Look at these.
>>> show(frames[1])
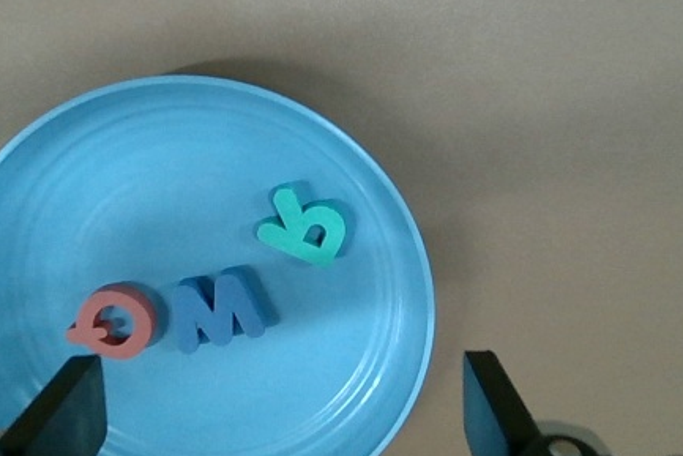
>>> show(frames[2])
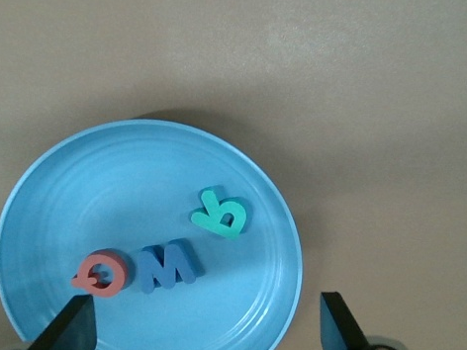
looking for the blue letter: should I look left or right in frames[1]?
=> Left
